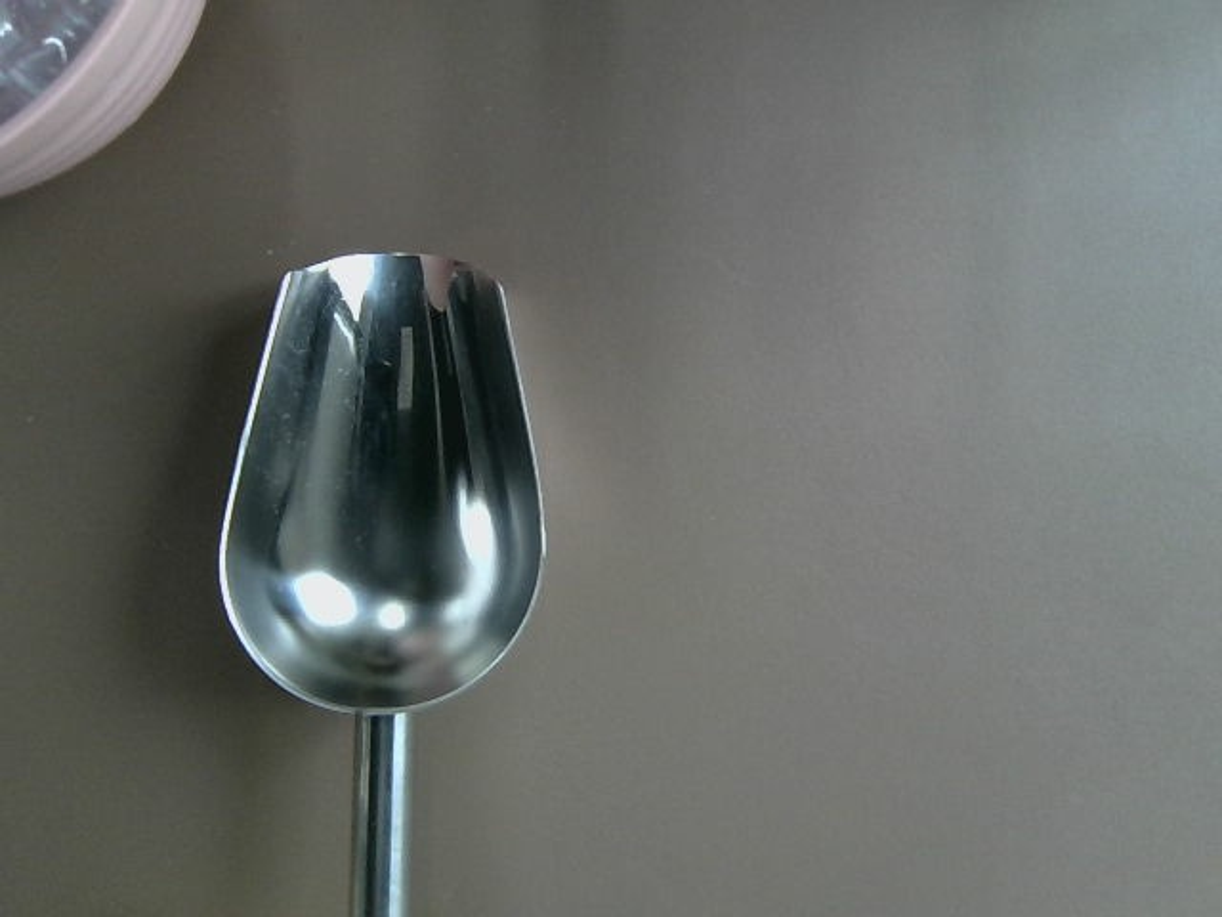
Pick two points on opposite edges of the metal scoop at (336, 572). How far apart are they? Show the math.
Actual size: about 9.8 cm
Opposite edges: (220, 547), (527, 615)
Size in the image = sqrt((527 - 220)^2 + (615 - 547)^2) = 314 px
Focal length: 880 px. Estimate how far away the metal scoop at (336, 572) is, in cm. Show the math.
Depth = focal length * actual size / size in the image = 880 * 9.8 / 314 = 27.5 cm
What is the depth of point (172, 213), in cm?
30.5
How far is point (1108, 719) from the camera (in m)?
0.339
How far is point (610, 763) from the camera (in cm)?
32.7
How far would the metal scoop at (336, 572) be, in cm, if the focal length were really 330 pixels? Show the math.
Depth = focal length * actual size / size in the image = 330 * 9.8 / 314 = 10.3 cm
